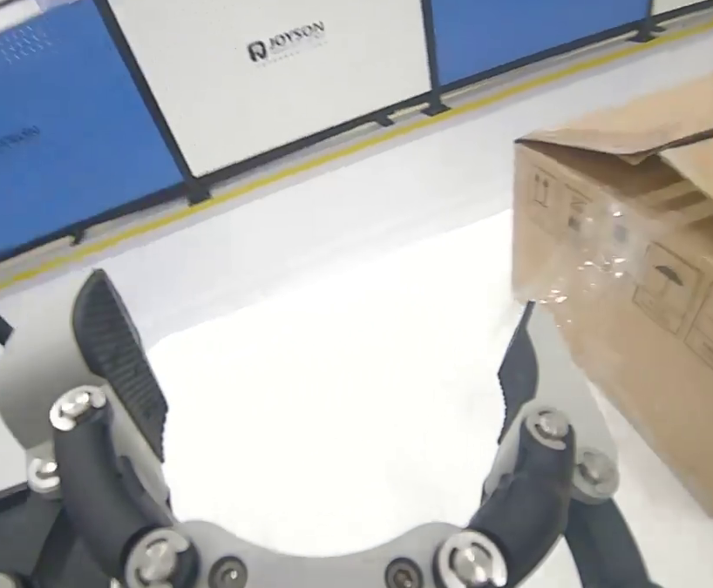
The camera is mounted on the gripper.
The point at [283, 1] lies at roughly 186.5 centimetres from the camera.
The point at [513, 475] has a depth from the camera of 7.7 centimetres.
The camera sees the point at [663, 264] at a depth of 22.9 centimetres.
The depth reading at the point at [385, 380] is 38.6 centimetres.
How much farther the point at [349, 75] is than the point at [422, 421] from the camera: 181.0 centimetres.
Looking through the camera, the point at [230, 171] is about 221.5 centimetres away.
